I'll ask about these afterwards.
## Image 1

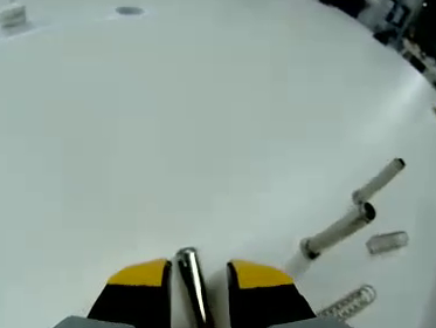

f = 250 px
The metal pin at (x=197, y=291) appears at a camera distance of 11.4 centimetres.
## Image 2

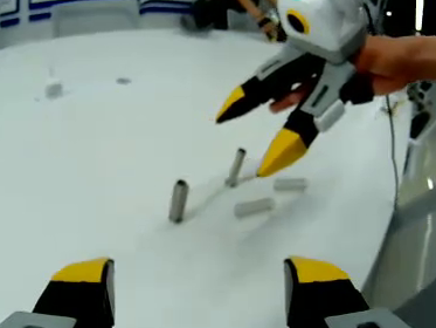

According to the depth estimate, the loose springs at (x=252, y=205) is 30.0 centimetres from the camera.
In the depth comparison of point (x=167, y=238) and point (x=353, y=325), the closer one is point (x=353, y=325).
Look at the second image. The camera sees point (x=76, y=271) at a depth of 7.8 centimetres.
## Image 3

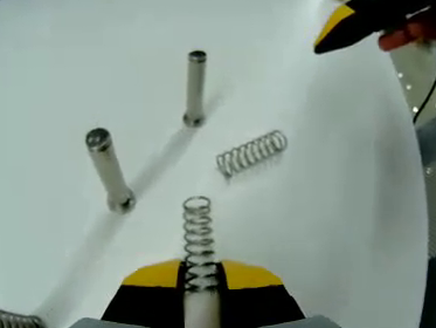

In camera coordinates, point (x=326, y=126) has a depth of 20.6 centimetres.
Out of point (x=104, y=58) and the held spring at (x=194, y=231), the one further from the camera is point (x=104, y=58).
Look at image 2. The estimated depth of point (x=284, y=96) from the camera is 27.5 centimetres.
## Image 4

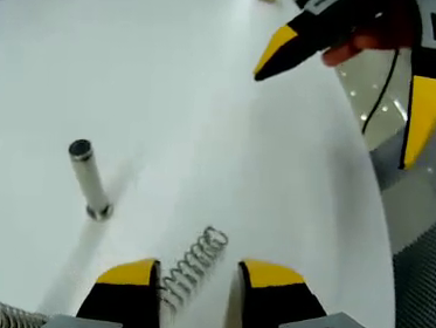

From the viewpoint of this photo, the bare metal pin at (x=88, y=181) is 10.8 centimetres away.
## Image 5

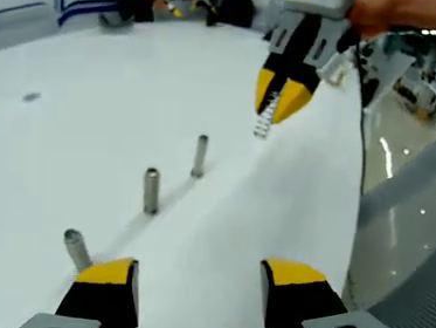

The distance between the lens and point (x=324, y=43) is 21.1 centimetres.
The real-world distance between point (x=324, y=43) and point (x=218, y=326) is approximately 27.7 centimetres.
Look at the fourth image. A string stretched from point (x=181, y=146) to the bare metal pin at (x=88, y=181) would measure 9.0 centimetres.
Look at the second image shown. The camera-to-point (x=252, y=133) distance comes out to 45.8 centimetres.
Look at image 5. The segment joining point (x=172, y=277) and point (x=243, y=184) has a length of 15.8 centimetres.
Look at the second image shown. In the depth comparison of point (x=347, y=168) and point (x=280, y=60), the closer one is point (x=280, y=60).
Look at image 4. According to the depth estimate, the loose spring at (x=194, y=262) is 13.4 centimetres from the camera.
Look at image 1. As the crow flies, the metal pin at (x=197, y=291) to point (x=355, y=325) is 12.4 centimetres.
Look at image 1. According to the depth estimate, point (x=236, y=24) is 37.0 centimetres from the camera.
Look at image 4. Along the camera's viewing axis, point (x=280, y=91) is 27.7 centimetres out.
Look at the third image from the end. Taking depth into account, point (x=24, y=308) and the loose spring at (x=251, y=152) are 17.8 centimetres apart.
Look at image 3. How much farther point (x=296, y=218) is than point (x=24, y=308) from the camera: 6.0 centimetres.
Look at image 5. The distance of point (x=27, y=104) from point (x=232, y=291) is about 46.3 centimetres.
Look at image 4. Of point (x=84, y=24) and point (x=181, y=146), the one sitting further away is point (x=84, y=24).
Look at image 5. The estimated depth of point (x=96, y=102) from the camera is 41.1 centimetres.
